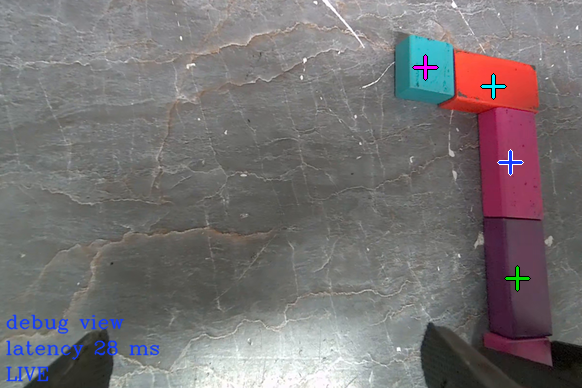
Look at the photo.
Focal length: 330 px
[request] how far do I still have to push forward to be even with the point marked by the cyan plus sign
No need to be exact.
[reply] Roughly 130 millimeters.
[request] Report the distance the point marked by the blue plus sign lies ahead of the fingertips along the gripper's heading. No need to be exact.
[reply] Roughly 108 millimeters.
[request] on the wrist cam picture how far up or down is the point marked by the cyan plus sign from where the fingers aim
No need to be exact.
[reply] Up: 41 millimeters.
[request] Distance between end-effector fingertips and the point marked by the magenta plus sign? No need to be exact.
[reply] Roughly 163 millimeters.
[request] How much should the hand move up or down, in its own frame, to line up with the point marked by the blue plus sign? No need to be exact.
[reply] Up: 5 millimeters.
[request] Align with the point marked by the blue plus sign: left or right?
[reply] Right.
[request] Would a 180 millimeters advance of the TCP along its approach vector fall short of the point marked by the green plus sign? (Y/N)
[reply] N.
